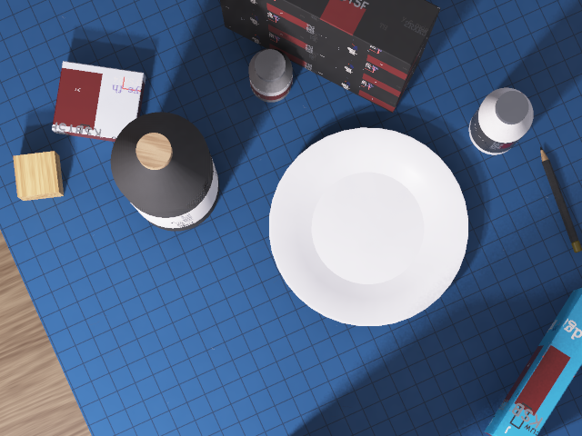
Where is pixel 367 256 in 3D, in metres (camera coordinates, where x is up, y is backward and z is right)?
(-0.039, -1.888, 0.077)

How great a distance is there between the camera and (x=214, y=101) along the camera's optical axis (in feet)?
6.25

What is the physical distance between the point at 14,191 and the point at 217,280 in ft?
0.74

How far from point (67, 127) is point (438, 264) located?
1.293 ft

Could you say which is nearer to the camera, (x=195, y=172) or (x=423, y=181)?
(x=195, y=172)

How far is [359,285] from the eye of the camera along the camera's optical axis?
6.182ft

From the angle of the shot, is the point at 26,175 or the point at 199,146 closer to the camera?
the point at 199,146

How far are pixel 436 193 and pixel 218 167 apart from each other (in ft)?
0.72

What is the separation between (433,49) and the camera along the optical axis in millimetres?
1910

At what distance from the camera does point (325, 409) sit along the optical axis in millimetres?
1878

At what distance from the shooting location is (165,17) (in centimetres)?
191.3

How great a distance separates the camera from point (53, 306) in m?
1.89

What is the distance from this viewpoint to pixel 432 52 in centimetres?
191.0

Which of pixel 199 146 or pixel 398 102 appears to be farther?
pixel 398 102

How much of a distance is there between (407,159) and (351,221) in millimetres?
84

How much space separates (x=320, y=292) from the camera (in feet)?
6.15

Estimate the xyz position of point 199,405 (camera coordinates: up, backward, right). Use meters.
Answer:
(-0.188, -1.879, -0.091)
